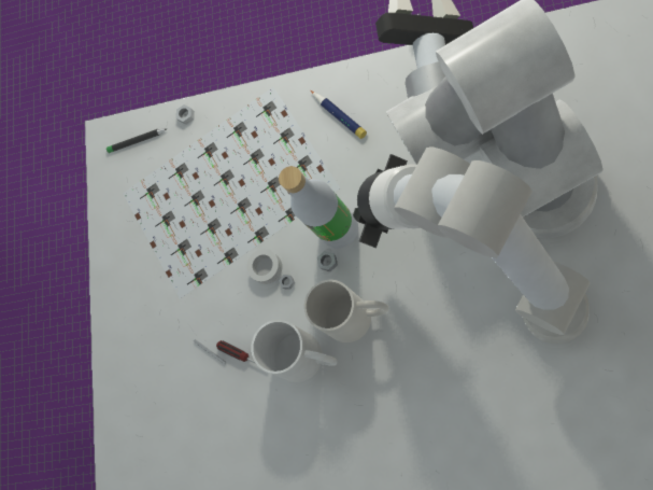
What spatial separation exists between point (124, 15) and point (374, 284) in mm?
1617

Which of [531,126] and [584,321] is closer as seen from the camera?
[531,126]

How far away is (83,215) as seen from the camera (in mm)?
2482

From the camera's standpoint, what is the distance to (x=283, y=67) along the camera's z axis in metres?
2.430

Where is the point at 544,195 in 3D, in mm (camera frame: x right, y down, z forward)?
(270, -61, 1136)

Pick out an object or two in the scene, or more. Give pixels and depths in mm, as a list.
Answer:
- pen (135, 140): 1483 mm
- mug (336, 308): 1321 mm
- screwdriver (233, 351): 1336 mm
- marker (340, 115): 1387 mm

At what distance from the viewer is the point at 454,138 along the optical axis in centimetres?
114.1

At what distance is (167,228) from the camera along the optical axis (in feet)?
4.711

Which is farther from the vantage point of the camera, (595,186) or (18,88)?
(18,88)

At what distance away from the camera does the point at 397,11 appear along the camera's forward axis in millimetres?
1218

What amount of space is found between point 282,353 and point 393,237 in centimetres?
23.2

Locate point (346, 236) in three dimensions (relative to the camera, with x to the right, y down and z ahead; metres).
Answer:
(0.029, -0.012, 1.317)

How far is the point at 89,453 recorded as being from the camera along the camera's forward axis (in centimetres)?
229.4

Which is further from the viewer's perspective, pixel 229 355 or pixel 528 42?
pixel 229 355

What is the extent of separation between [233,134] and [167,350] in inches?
13.89

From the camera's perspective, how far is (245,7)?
2512 millimetres

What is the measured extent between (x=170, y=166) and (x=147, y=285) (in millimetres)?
196

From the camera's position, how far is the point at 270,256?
135.4 cm
